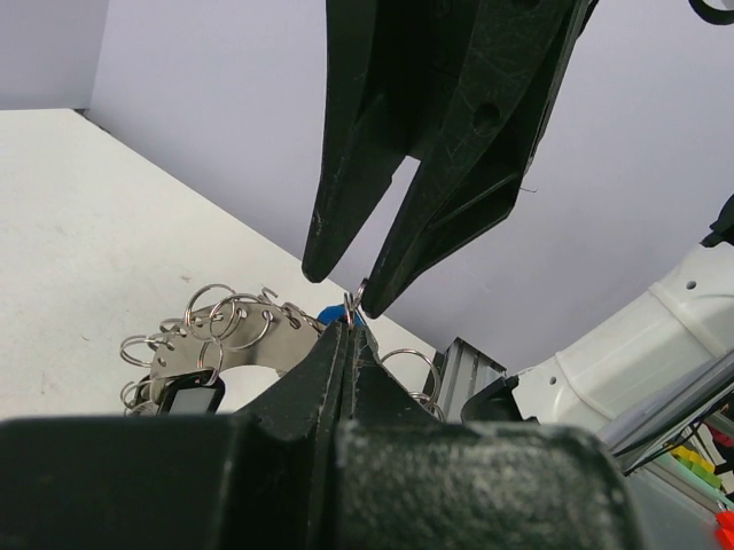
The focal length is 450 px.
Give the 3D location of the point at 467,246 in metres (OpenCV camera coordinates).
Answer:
(0.150, -0.048, 0.658)

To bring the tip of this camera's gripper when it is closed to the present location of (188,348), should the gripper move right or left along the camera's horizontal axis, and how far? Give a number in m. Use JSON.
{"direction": "left", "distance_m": 0.064}

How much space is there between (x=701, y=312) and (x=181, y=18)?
74.9 centimetres

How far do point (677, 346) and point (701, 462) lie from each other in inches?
25.51

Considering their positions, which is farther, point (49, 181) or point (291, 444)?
point (49, 181)

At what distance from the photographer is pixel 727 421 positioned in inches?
42.07

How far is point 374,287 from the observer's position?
0.534ft

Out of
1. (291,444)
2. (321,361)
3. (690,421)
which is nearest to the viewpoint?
(291,444)

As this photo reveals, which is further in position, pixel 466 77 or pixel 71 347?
pixel 71 347

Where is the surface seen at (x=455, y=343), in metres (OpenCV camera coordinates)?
(0.144, 0.100, 0.714)

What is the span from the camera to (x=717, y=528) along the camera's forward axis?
2.149ft

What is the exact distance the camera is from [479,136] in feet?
0.441

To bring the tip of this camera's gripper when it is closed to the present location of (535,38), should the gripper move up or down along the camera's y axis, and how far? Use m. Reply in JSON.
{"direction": "up", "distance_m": 0.081}

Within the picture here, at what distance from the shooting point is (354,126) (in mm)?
153

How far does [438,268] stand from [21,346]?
511mm

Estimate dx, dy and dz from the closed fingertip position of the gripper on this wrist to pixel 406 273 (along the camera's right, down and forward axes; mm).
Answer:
(20, -20, 18)

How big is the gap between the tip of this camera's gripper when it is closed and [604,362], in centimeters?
27.1

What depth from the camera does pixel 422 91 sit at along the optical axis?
0.164 m

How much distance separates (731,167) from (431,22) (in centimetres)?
56.2

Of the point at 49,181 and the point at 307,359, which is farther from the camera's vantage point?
the point at 49,181

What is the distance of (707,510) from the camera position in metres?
0.683

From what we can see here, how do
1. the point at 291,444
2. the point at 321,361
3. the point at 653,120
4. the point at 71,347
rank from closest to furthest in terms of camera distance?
the point at 291,444, the point at 321,361, the point at 71,347, the point at 653,120

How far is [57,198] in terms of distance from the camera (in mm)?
535

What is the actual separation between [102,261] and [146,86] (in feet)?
1.266

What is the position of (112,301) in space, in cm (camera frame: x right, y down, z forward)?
(-25.6, 2.2, 45.5)

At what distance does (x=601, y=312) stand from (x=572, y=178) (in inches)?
7.72

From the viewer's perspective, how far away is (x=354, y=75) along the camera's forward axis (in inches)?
5.82
